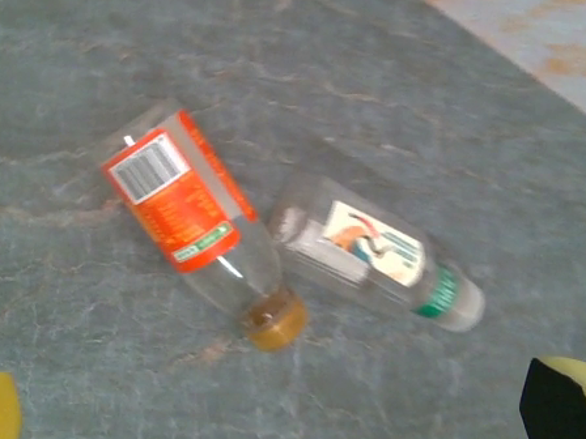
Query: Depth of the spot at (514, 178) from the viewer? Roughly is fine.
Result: The camera is 489 mm from the spot at (514, 178).
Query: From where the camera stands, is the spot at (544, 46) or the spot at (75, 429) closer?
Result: Pretty sure it's the spot at (75, 429).
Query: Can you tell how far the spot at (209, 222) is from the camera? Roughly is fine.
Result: Maybe 275 mm.
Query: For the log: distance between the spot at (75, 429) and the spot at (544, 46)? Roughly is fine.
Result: Straight line: 495 mm.
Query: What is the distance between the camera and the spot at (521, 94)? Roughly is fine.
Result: Approximately 508 mm.
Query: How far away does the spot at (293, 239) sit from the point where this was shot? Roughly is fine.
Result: Approximately 316 mm.
